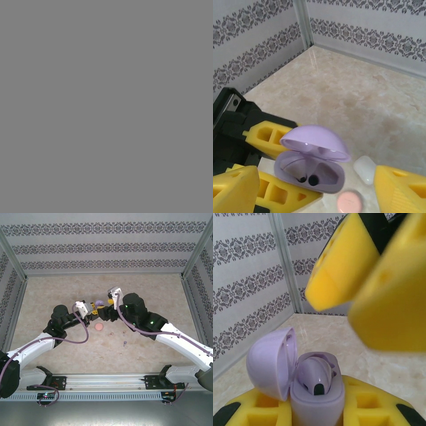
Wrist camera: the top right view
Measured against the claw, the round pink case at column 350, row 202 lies right.
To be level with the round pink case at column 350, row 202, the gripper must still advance 154 millimetres.
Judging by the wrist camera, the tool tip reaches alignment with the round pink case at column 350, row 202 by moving down.
